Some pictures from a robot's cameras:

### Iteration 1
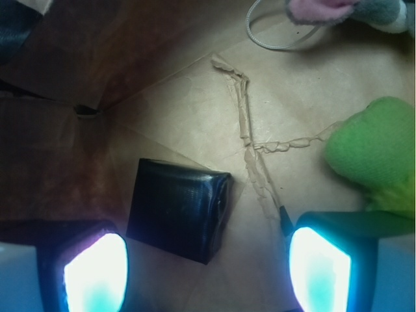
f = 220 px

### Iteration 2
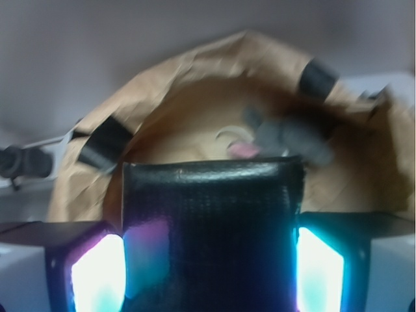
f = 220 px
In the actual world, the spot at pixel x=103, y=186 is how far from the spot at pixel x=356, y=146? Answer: Around 21.9 cm
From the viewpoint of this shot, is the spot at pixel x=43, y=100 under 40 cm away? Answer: Yes
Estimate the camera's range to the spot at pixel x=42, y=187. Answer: Around 26.4 cm
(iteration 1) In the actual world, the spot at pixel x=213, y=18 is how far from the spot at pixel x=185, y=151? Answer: Around 7.6 cm
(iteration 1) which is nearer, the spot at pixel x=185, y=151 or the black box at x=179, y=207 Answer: The black box at x=179, y=207
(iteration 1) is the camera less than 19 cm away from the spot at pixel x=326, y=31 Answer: Yes
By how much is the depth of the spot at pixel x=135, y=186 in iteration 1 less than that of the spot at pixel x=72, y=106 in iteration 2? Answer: 10.8 cm
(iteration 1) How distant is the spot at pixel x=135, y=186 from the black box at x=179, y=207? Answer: Around 2.7 cm
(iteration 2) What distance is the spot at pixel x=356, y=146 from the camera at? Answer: Around 19.3 cm
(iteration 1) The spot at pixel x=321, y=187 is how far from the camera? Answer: Around 10.0 cm
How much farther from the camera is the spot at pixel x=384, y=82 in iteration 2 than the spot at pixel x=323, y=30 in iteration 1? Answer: 10.6 cm
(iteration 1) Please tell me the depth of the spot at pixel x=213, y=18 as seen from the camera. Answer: Around 11.6 cm
